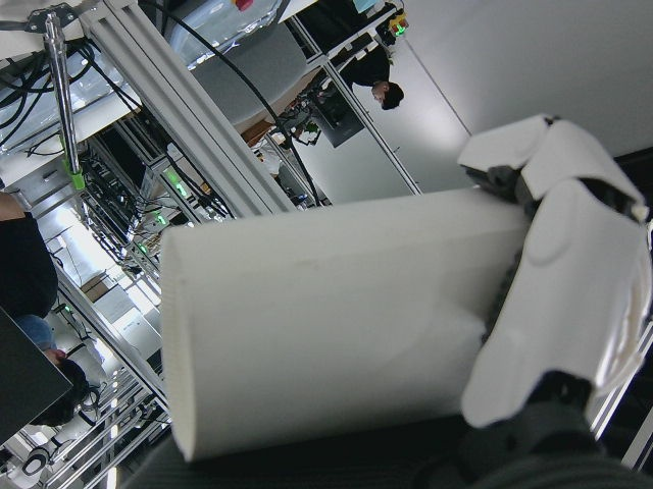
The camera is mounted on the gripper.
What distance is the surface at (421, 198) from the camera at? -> 11.4 cm
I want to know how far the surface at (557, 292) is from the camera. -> 8.5 cm
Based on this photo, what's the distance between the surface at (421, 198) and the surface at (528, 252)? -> 3.0 cm
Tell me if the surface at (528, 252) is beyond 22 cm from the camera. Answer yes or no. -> no
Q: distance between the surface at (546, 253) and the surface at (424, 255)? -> 2.4 cm
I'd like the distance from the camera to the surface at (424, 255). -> 10.0 cm
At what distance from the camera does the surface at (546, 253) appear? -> 8.8 cm
